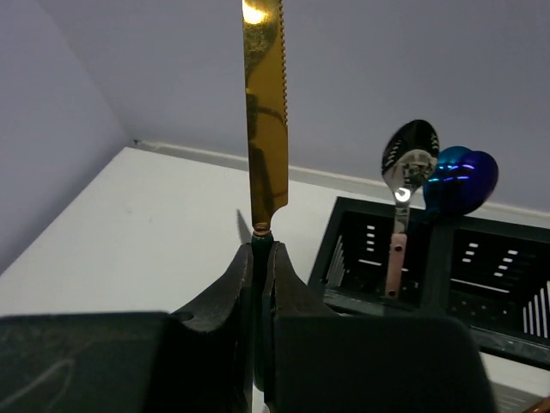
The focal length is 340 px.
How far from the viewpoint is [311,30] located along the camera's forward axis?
374 millimetres

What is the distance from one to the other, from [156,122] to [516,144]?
0.56m

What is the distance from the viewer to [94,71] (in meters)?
0.60

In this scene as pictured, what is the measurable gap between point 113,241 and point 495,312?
1.618 feet

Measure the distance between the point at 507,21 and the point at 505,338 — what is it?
0.855 ft

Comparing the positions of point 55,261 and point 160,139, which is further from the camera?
point 160,139

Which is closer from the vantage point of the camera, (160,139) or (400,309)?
(400,309)

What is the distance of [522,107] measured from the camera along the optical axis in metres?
0.34

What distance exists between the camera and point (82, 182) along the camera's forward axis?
0.63 m

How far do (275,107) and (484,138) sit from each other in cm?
35.6

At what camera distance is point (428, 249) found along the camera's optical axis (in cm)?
26.7

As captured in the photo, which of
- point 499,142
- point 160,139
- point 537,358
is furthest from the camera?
point 160,139

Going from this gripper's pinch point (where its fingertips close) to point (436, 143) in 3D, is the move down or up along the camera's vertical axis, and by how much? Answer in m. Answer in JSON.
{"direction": "up", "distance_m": 0.064}

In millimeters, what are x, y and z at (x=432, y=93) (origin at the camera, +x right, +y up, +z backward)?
(170, 125, -366)

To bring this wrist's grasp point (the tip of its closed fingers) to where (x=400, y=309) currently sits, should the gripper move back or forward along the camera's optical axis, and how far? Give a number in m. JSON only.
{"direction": "forward", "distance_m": 0.089}

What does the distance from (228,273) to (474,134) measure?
0.38 metres

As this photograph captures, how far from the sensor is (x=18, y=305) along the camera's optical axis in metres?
0.47

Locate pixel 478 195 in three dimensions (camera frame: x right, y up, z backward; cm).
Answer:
(15.4, 1.0, -25.8)

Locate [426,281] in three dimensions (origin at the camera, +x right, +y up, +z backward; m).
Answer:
(0.110, -0.053, -0.248)

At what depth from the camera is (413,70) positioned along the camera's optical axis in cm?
35.7

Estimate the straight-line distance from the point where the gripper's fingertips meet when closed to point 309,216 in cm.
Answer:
32.7

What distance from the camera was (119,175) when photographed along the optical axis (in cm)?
60.9

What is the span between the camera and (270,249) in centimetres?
13.4

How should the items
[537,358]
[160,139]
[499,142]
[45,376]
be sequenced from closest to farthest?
[45,376]
[537,358]
[499,142]
[160,139]

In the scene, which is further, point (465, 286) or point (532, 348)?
point (465, 286)

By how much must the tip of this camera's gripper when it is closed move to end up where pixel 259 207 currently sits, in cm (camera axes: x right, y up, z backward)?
(-0.1, 2.0, 1.6)

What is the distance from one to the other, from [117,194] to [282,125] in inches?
21.05
